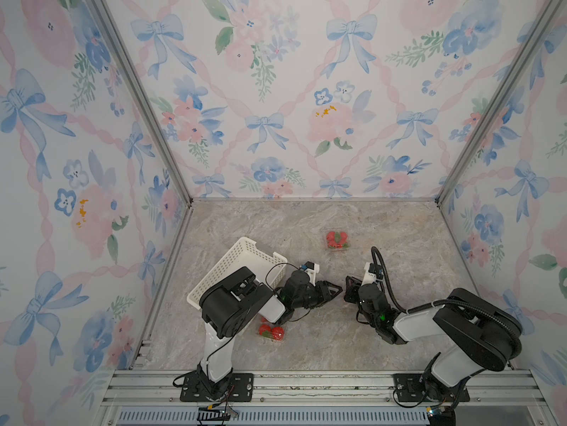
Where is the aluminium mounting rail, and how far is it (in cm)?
(287, 399), 74.8 cm
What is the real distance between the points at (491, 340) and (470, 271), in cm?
70.6
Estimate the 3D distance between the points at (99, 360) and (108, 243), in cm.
31.8
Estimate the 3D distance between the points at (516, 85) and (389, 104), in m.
0.385
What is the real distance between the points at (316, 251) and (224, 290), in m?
0.564
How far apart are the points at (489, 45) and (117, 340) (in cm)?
142.1
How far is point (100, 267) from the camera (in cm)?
71.7
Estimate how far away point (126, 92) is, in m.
0.841
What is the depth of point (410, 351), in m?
0.824
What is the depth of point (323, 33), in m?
0.777
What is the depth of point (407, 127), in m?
1.001
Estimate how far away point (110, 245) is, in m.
0.749
